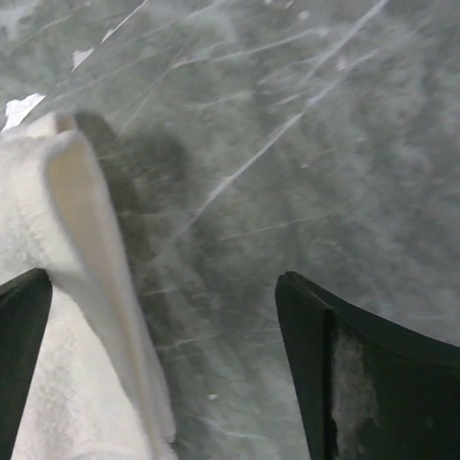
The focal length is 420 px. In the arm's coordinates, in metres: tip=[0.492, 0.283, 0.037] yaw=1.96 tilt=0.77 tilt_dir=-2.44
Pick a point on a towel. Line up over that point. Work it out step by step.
Towel: pixel (9, 213)
Going straight down, the gripper lands at: (180, 266)
Gap right in the image ~ -0.047 m
Gap up in the image ~ 0.025 m
Image right, in the arm's axes = (cos(yaw), sin(yaw)) = (cos(1.96), sin(1.96)) = (-0.379, 0.925)
Image up, in the arm's axes = (-sin(yaw), cos(yaw)) = (-0.925, -0.379)
Move = gap right * image right + gap up * image up = -0.047 * (-0.379, 0.925) + 0.025 * (-0.925, -0.379) = (-0.005, -0.053) m
Goal = tip + move = (0.492, 0.283) + (-0.005, -0.053) = (0.487, 0.230) m
Length of the move = sqrt((-0.005)**2 + (-0.053)**2) = 0.053 m
Lined up to begin with (within 0.02 m)? 0.053 >= 0.02, so no
